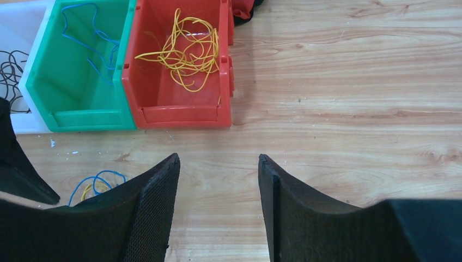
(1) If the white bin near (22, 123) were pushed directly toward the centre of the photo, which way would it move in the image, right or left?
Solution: right
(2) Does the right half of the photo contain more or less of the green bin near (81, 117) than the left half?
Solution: less
